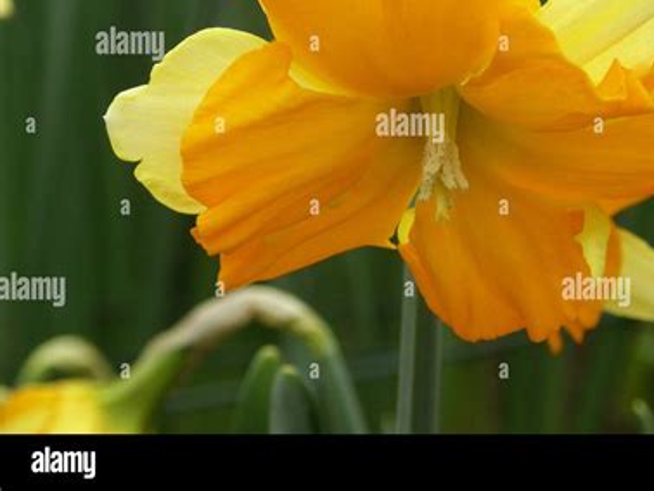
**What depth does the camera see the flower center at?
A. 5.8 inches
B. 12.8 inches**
B

